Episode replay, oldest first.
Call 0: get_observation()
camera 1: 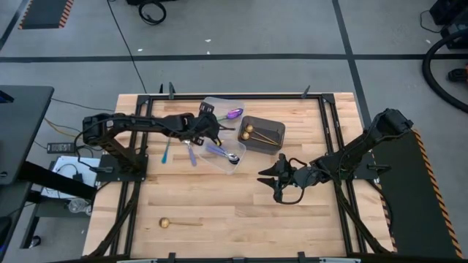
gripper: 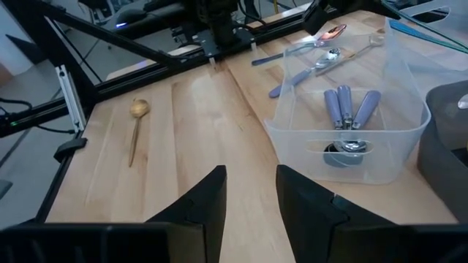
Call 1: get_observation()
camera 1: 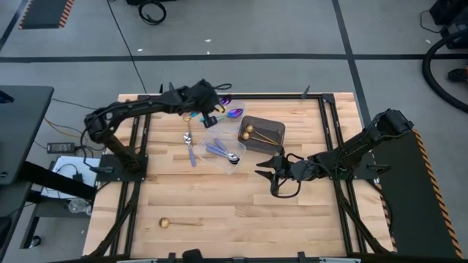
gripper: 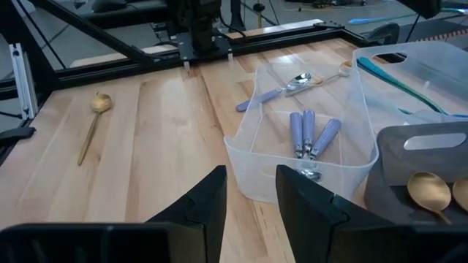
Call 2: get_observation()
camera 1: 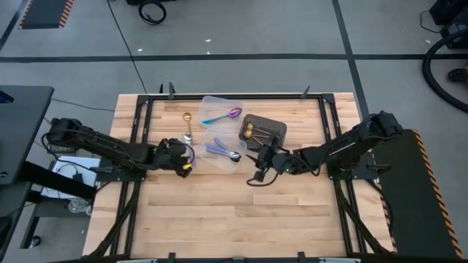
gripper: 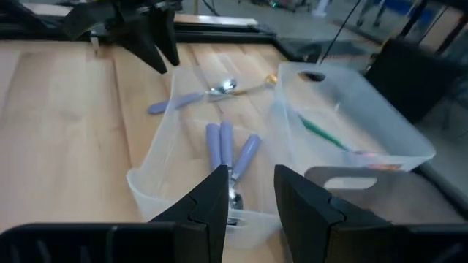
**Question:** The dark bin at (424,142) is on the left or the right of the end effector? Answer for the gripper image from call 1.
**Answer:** Hmm, right.

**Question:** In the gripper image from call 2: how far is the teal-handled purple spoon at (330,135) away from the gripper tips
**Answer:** I estimate 12.1 inches.

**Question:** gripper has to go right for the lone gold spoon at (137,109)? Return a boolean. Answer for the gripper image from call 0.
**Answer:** False

